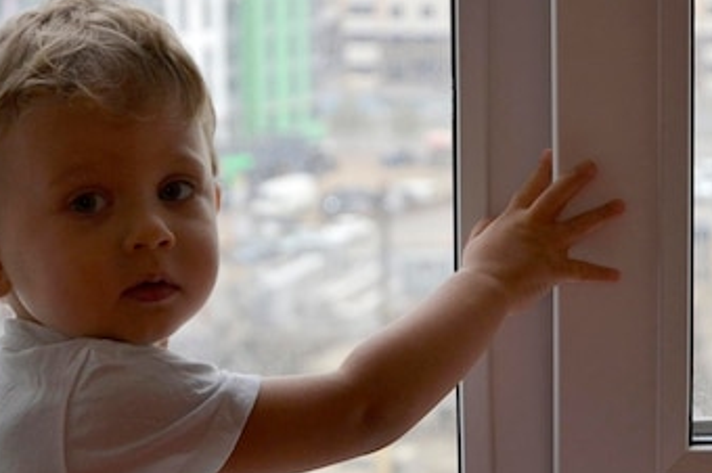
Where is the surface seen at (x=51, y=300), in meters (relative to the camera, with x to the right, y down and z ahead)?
(-0.20, 0.04, 1.19)

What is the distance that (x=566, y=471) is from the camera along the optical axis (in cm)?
132

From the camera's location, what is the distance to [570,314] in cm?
130

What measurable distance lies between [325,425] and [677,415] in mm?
288

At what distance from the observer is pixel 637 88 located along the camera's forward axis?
1.28 metres

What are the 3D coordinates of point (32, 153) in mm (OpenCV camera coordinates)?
(-207, -53, 1167)

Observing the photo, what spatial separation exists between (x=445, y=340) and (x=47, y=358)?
0.87 ft

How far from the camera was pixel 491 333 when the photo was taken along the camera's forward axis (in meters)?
1.25

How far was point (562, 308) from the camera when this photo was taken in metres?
1.30

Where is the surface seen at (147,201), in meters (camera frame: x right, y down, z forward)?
(-0.14, -0.02, 1.18)

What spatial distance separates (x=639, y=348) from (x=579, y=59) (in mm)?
215

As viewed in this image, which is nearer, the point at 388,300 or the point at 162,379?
the point at 162,379

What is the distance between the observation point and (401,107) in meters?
1.34

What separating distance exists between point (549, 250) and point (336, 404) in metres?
0.20

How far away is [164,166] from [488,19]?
28 cm

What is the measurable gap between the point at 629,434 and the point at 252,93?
376mm

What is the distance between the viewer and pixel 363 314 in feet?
4.51

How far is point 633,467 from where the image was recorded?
1.32 m

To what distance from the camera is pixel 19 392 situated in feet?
3.92
